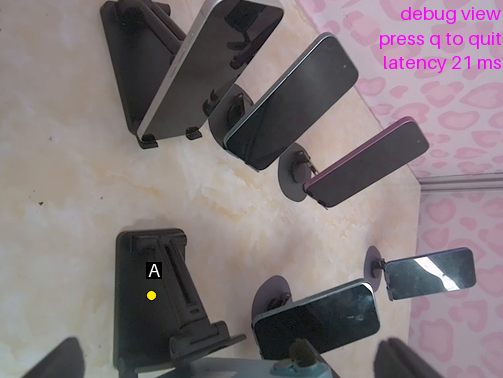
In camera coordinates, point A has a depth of 291 mm.
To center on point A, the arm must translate left.
